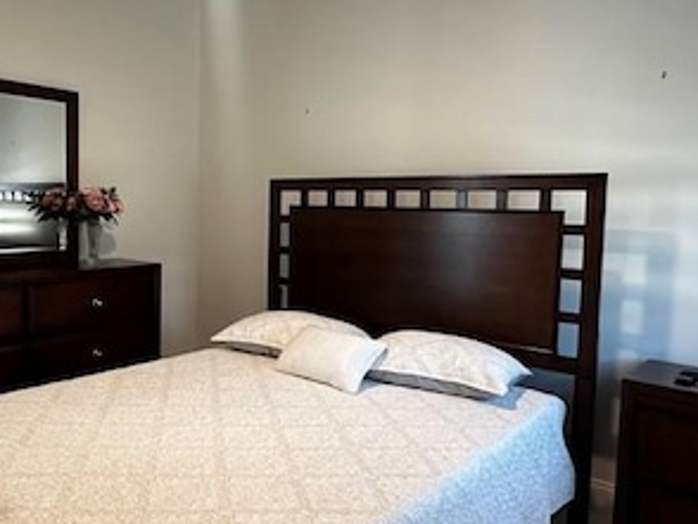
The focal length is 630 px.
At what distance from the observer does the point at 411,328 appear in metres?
3.06

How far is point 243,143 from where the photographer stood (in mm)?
4027

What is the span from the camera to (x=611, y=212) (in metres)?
2.94

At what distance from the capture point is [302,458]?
1.79m

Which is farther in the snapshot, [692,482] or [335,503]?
[692,482]

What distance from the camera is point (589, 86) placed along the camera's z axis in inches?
116

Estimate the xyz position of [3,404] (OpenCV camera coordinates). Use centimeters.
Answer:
(-116, 47, 196)

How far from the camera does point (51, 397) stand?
6.79 feet

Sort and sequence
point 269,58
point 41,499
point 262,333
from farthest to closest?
1. point 269,58
2. point 262,333
3. point 41,499

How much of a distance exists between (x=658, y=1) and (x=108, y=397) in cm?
267

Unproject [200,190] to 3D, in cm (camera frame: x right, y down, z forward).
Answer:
(-105, -49, 425)

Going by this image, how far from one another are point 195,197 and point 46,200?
3.91ft

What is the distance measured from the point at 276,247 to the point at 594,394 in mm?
1699

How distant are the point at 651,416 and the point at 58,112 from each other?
10.2 ft

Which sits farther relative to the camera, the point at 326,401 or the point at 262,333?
the point at 262,333

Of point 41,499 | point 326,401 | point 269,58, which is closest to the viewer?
point 41,499

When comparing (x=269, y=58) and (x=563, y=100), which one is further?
(x=269, y=58)

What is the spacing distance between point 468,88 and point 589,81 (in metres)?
0.54

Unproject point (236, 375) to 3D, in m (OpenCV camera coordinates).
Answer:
(-0.48, 0.47, 2.57)

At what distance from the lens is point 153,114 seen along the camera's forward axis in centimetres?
389

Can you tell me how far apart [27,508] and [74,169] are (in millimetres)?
2457

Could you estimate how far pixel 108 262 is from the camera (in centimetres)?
356

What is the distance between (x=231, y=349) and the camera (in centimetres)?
301
